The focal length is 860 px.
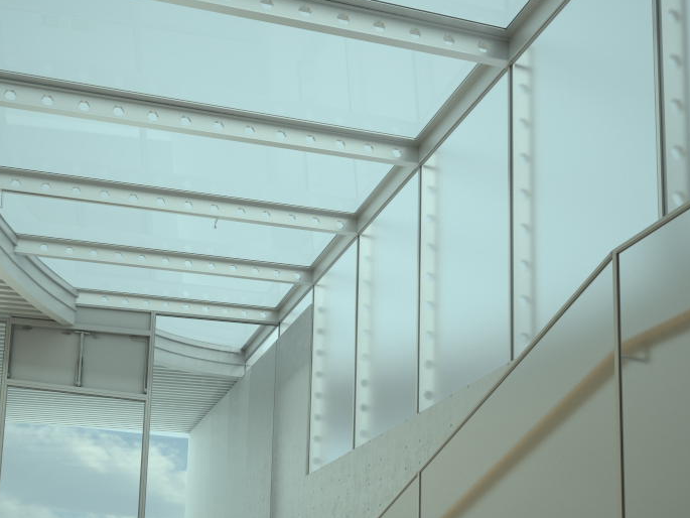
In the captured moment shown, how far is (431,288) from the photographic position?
8.41m

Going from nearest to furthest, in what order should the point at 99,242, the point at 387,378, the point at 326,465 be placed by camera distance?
1. the point at 387,378
2. the point at 326,465
3. the point at 99,242

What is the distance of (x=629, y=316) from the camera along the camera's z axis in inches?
116

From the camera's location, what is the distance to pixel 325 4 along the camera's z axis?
7317 mm

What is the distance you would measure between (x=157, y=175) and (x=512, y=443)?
22.9 feet

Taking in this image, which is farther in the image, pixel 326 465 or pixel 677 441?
pixel 326 465

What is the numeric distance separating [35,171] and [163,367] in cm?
406

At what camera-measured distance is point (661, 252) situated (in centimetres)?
286

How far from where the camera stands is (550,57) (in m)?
7.16

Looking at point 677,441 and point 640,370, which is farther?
point 640,370

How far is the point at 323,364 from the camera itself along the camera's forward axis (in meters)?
11.2

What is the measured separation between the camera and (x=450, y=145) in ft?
28.3

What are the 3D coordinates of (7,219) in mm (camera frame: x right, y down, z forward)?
(-3971, -444, 10558)

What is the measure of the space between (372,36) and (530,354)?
4406 millimetres

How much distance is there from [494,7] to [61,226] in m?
5.79

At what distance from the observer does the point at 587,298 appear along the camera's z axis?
3.19 m

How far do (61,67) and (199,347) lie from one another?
5863mm

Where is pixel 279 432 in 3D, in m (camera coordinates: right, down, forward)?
(-0.97, 2.50, 12.58)

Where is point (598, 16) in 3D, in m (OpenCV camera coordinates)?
(1.73, -1.56, 6.63)

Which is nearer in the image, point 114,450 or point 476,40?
point 476,40

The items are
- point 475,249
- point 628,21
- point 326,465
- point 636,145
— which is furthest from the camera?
point 326,465

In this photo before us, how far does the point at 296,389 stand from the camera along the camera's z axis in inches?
475

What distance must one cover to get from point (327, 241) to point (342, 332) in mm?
1321
